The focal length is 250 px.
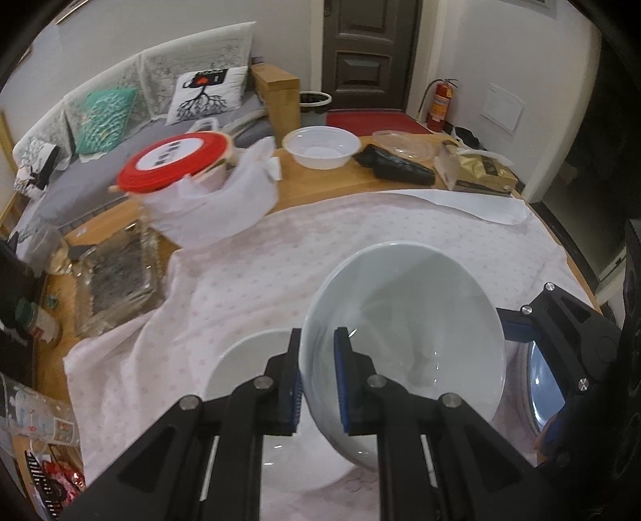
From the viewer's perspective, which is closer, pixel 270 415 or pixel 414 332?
pixel 270 415

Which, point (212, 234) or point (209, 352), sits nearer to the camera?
point (209, 352)

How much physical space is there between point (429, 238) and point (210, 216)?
29.1 cm

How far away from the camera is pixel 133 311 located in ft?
0.725

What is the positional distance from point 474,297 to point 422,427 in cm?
9.2

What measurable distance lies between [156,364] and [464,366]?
0.905 feet

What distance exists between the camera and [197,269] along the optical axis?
28.7cm

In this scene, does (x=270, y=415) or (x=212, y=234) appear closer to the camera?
(x=270, y=415)

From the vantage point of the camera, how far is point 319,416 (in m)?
0.084

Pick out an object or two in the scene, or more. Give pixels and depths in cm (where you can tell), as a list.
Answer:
- white plate (240, 361)
- white plastic bowl (321, 146): 45.4 cm
- white bag (224, 207): 25.6 cm
- gold box (481, 172): 34.7 cm
- blue plate (541, 377)
- glass tray (116, 281)

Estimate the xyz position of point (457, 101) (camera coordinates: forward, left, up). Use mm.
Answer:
(1373, -1103, 1352)

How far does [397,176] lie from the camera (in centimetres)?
38.3

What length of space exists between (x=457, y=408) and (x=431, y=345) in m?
0.090

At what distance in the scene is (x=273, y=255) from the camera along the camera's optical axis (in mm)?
302

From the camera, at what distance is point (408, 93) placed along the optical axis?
5.437 ft

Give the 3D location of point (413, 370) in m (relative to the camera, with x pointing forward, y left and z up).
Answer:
(0.145, -0.062, -0.066)

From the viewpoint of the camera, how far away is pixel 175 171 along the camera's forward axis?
22.9cm

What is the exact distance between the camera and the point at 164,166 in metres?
0.230
